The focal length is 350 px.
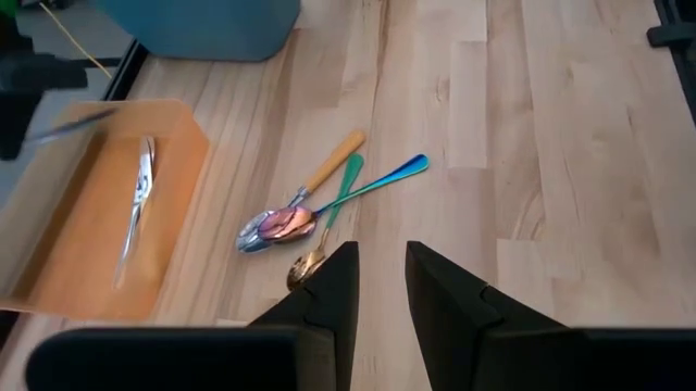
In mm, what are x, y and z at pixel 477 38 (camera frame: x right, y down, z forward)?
(168, -213, 463)

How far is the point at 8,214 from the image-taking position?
1.301 feet

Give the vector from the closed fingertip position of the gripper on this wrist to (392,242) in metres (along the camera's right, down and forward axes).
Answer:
(0.032, 0.026, 0.252)

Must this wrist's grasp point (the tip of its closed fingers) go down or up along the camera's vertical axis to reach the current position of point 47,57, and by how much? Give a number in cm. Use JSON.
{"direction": "up", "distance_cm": 12.3}

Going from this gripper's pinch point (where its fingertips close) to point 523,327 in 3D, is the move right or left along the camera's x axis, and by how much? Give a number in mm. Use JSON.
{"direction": "right", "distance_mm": 18}

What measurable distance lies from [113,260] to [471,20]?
21.70 inches

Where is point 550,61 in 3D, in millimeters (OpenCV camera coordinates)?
(244, -169, 426)

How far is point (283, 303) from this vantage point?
0.067m

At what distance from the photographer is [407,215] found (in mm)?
372

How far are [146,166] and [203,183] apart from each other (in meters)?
0.093

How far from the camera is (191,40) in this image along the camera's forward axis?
0.495 m

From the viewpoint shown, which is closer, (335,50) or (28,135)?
(28,135)

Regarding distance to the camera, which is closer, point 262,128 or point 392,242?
point 392,242

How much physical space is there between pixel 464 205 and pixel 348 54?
27.3cm

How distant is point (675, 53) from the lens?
0.400 meters

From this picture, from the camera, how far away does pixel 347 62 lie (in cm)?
48.5

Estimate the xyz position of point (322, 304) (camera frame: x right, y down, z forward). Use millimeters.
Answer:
(-5, 20, 66)

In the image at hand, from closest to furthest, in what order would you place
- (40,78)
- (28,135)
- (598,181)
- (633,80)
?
1. (40,78)
2. (28,135)
3. (598,181)
4. (633,80)

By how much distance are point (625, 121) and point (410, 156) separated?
0.233m

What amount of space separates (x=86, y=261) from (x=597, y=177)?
579 millimetres

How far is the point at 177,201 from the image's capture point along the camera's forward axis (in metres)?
0.411

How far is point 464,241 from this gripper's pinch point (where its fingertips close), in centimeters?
26.2

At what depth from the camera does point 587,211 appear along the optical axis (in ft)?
1.118

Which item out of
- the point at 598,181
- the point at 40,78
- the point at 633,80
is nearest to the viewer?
the point at 40,78

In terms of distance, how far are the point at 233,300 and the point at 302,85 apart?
0.959 ft

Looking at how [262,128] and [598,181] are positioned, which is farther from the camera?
[262,128]

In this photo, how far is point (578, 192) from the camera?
0.350 meters
